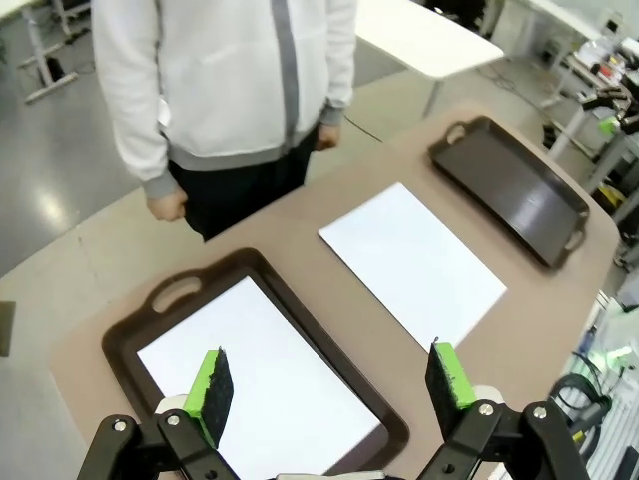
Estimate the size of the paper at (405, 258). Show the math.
Actual size ≈ 29.7 cm
Edge pixels: (356, 208), (473, 326)
Size in the image = √((473 − 356)² + (326 − 208)²) = 166 px
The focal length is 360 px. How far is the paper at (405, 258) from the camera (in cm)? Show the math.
Distance from the camera = focal length × actual size / size in the image = 360 × 29.7 / 166 = 64.4 cm
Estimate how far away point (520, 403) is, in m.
0.491
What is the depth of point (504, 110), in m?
2.504
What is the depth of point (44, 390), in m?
1.128
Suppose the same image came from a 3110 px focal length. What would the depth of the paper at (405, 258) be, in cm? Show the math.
Distance from the camera = focal length × actual size / size in the image = 3110 × 29.7 / 166 = 556.4 cm
